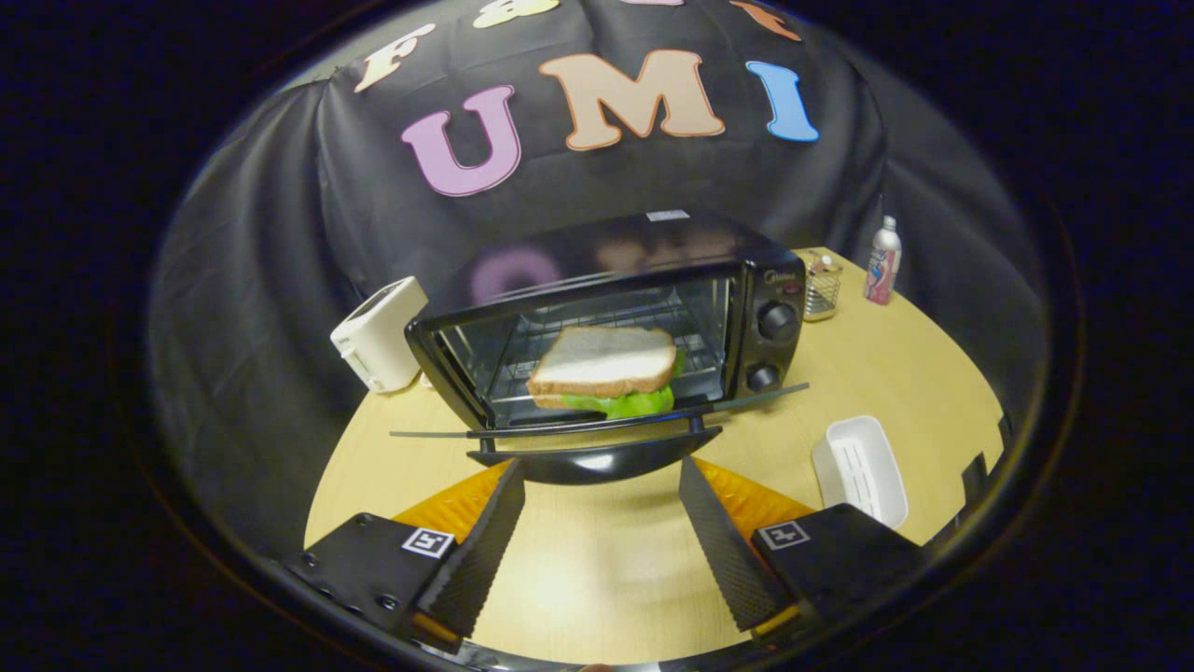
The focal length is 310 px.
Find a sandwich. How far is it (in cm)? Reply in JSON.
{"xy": [607, 367], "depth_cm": 26.1}
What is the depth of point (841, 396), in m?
0.293
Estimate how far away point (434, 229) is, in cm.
64.2
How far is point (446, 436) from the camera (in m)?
0.355
